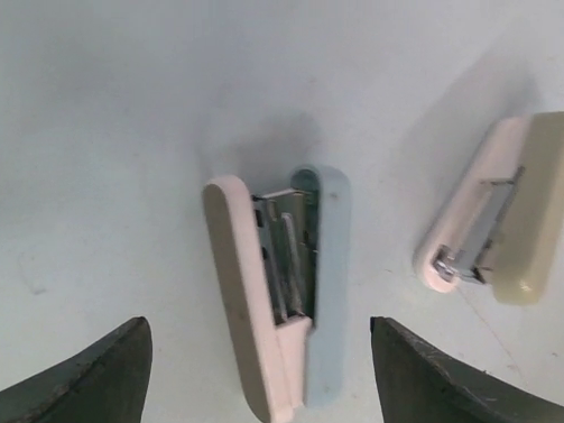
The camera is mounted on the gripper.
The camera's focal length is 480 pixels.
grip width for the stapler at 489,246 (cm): 5
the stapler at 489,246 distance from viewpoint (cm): 22
